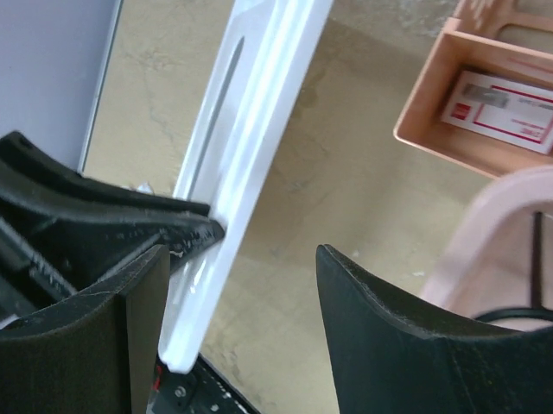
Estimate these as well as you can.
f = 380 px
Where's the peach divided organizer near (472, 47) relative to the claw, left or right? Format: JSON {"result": "right"}
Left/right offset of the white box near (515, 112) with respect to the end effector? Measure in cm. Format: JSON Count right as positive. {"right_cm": 17.8}
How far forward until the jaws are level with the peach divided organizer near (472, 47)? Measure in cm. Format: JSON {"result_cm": 12.2}
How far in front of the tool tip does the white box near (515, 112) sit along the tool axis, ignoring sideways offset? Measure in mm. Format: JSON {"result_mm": 122}
